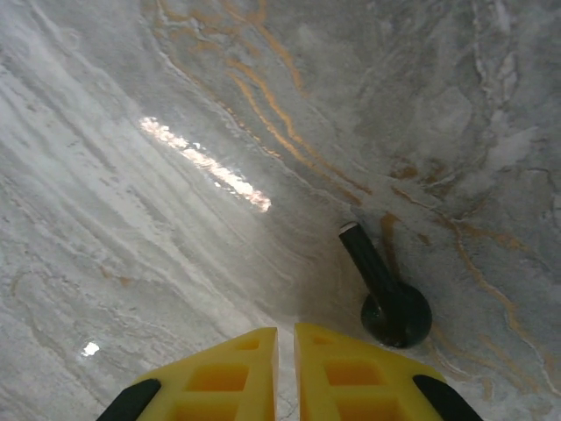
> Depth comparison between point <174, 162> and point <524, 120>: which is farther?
point <174, 162>
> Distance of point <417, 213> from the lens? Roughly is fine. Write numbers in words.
three inches
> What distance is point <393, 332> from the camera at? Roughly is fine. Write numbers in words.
three inches
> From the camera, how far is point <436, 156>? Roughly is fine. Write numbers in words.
three inches
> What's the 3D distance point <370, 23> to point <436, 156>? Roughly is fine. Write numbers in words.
one inch
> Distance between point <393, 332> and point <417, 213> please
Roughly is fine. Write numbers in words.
one inch
